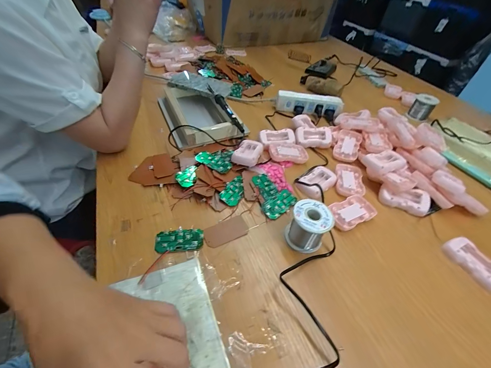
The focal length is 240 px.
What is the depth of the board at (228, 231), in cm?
39.9
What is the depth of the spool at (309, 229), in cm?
38.4
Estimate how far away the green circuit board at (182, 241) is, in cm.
37.9
